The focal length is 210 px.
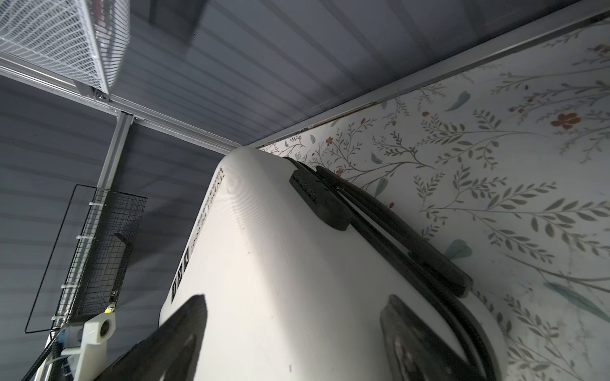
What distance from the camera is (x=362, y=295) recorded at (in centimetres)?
11.7

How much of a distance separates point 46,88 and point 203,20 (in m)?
0.584

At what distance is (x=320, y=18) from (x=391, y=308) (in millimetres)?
324

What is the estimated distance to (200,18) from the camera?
320 millimetres

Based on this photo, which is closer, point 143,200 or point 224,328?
point 224,328

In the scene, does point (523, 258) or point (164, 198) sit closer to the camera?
point (523, 258)

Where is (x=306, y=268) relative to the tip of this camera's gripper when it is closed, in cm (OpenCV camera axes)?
(0.8, -0.5, 3.0)

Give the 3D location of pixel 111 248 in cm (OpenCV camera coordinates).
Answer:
(-54.1, 17.5, 63.5)

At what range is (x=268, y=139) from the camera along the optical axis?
69.3cm

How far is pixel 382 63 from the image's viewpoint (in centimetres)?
33.8

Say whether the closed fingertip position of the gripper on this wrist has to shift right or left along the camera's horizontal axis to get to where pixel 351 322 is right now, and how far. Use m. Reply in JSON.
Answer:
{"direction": "right", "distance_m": 0.029}

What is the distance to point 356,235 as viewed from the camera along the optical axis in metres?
0.177

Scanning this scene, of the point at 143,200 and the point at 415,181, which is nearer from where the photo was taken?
the point at 415,181

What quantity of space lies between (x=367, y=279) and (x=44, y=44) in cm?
37.0

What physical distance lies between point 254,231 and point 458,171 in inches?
9.42

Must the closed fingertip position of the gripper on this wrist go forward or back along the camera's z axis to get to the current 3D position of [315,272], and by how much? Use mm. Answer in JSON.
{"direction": "forward", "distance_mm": 28}

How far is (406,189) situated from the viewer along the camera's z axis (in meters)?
0.287

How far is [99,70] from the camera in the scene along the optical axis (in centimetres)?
25.2

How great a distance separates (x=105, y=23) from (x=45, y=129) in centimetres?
60.4

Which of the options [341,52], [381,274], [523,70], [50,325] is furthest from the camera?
[50,325]

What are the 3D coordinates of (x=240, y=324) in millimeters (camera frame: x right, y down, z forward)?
(-35, 85, 140)

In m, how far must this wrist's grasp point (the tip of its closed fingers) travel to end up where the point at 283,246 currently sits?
0.045

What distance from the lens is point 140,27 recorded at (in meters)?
0.359

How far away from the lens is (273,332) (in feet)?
0.359

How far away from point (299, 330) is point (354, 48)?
349 millimetres

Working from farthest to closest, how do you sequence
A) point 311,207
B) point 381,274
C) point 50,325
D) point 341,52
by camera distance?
point 50,325 → point 341,52 → point 311,207 → point 381,274

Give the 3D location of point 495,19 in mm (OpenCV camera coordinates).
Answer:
(232, -179, 245)
